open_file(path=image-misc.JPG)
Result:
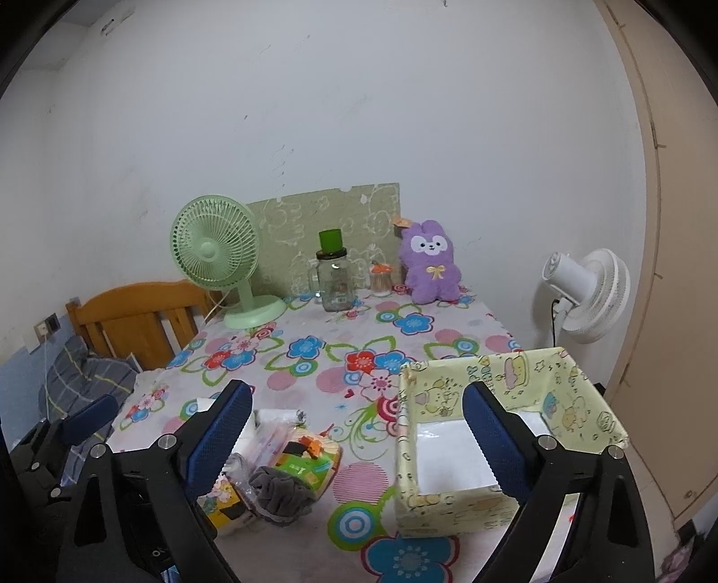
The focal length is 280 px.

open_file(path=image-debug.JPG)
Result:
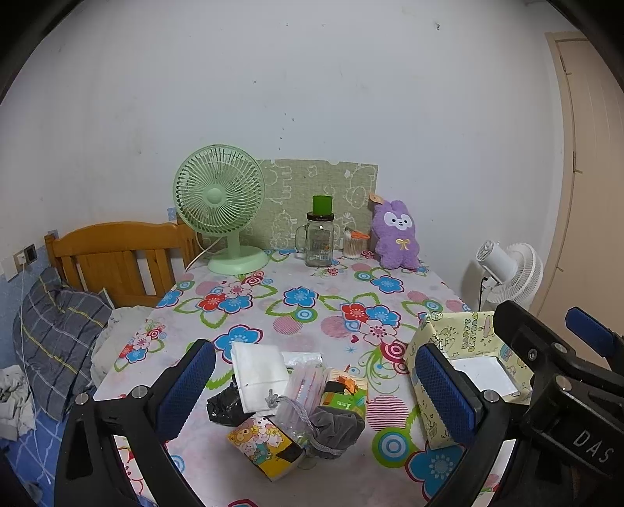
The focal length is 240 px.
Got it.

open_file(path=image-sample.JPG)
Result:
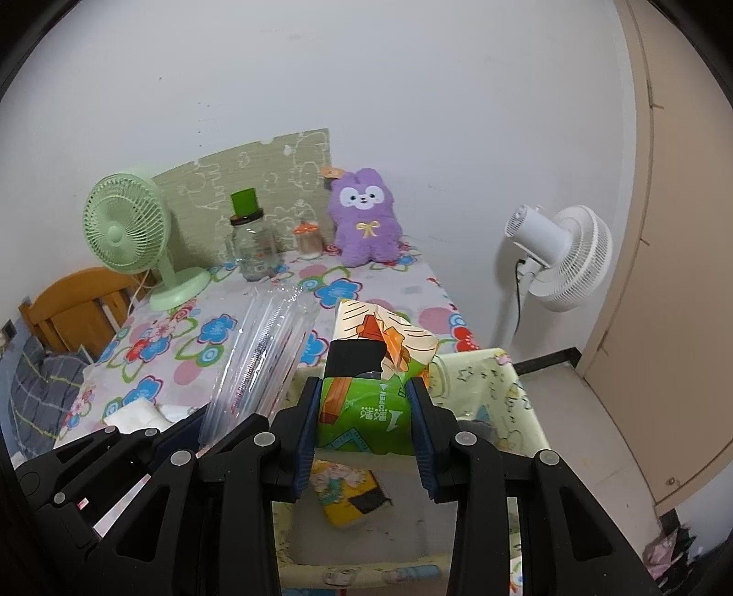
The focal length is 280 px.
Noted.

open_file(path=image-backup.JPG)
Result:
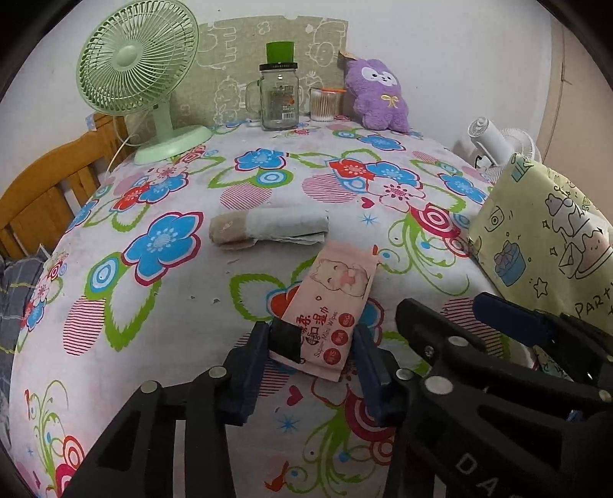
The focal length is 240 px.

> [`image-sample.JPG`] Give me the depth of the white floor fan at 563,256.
Around 0.535 metres.
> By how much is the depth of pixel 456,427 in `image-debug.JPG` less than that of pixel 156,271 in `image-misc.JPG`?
0.693 metres.
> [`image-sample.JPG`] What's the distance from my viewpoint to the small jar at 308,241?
Around 0.589 metres.
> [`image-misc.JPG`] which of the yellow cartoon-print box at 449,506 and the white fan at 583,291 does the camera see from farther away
The white fan.
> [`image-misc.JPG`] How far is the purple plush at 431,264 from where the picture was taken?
Around 0.621 metres.
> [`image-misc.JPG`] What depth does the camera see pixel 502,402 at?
Around 0.275 metres.
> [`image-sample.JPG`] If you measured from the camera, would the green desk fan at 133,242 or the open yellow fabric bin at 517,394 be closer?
The open yellow fabric bin.
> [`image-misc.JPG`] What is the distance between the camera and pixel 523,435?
Around 0.070 metres.
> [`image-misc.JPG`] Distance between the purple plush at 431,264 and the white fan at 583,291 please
Around 0.452 metres.
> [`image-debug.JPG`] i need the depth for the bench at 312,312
Around 0.459 metres.
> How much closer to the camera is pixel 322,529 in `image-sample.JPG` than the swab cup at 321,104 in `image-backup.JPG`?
0.248 metres.
